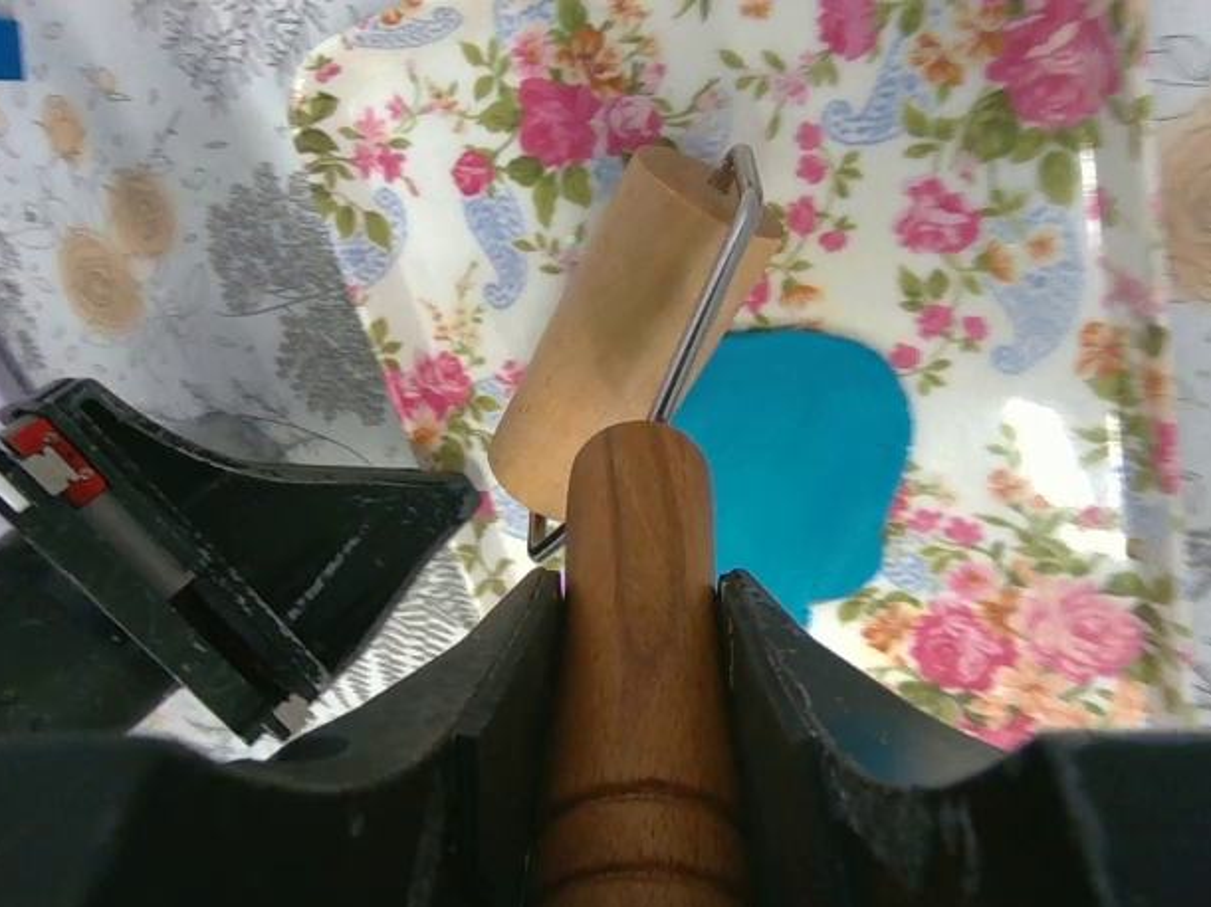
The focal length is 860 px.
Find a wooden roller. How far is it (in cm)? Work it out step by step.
Pixel: (593, 375)
Edge pixels: (529, 506), (697, 160)
Apparent span = sqrt((697 - 529)**2 + (506 - 160)**2) = 385 px
Real span ~ 9.6 cm
Depth = focal length * real span / apparent span = 860 * 9.6 / 385 = 21.4 cm
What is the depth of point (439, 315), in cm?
27.5
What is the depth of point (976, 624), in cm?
25.2
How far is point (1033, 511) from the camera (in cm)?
23.3
